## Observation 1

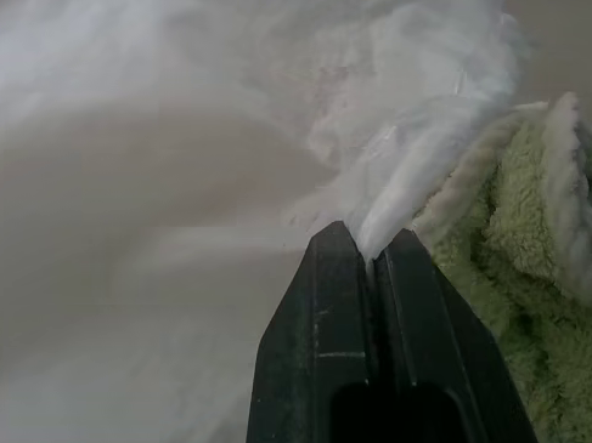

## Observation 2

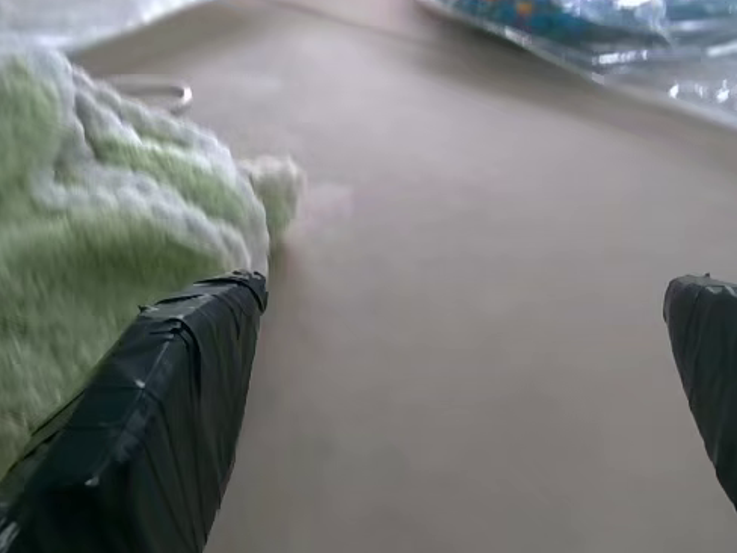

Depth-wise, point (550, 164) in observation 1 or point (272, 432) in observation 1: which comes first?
point (272, 432) in observation 1

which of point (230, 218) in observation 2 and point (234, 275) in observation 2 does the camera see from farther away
point (230, 218) in observation 2

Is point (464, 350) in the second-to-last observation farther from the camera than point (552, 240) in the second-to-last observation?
no

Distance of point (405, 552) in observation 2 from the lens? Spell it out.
twelve centimetres

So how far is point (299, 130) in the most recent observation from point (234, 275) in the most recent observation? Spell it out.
eighteen centimetres

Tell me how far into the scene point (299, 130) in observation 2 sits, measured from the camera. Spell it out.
twenty-seven centimetres

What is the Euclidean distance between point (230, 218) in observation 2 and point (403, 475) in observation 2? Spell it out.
nine centimetres

